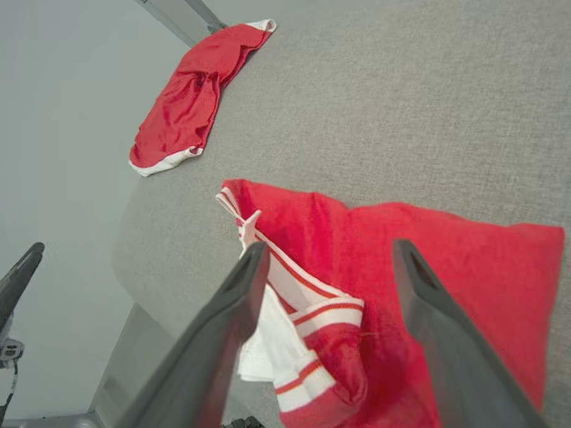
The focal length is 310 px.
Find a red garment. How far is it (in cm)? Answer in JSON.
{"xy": [176, 126], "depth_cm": 49.6}
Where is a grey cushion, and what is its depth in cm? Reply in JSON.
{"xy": [499, 112], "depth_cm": 19.8}
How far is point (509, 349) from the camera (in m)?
0.144
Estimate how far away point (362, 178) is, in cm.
24.4
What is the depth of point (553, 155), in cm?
17.1
